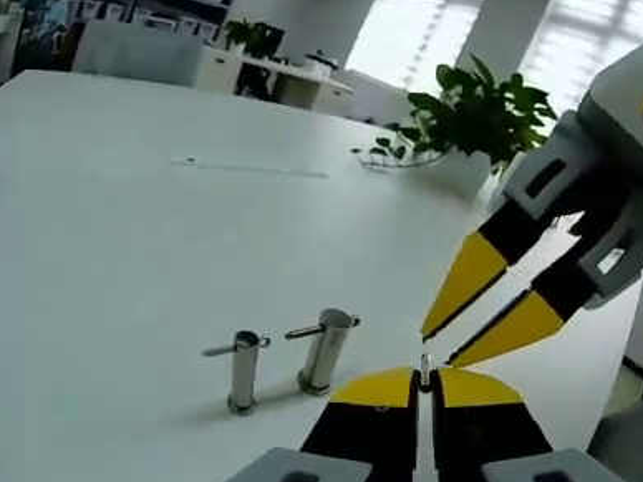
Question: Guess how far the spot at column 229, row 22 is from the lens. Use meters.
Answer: approx. 2.863 meters

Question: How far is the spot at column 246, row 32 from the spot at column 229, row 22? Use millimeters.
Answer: approx. 244 millimeters

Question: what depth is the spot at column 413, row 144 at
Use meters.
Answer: approx. 0.784 meters

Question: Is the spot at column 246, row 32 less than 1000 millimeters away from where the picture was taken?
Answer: no

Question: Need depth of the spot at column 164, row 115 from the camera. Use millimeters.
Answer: approx. 660 millimeters

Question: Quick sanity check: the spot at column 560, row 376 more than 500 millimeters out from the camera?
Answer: no

